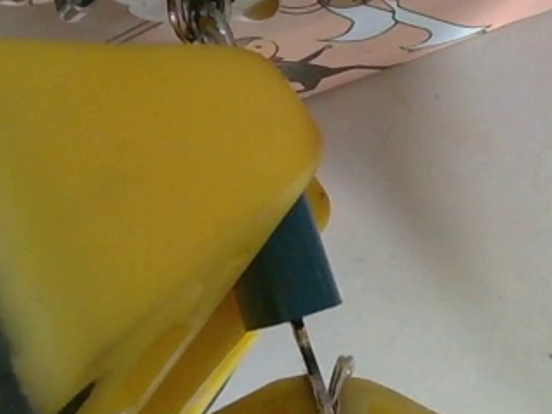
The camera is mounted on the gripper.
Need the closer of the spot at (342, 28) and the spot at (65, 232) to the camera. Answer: Closer: the spot at (65, 232)
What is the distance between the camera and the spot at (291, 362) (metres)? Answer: Close to 0.159 meters.
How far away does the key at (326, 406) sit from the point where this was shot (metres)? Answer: About 0.083 meters from the camera.
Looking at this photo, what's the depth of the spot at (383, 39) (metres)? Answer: 0.117 meters from the camera.
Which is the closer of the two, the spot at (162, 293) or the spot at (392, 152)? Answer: Closer: the spot at (162, 293)
